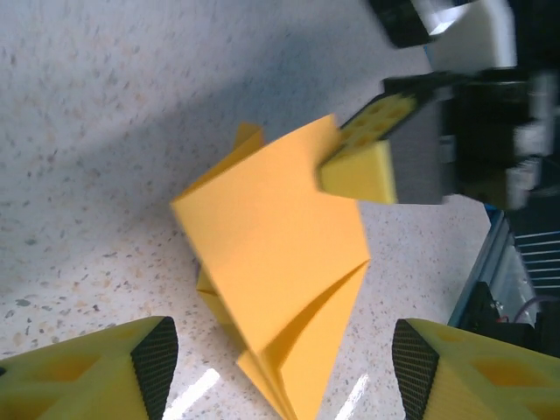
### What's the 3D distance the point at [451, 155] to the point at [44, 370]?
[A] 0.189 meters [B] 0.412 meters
[A]

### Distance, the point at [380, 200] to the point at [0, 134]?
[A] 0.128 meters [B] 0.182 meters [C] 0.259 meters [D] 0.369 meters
[B]

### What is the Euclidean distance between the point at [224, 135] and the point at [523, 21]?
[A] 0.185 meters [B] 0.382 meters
[A]

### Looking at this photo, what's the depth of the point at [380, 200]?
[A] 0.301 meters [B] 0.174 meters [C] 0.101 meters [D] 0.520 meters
[B]

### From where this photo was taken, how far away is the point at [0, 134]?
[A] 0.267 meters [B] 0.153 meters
[B]

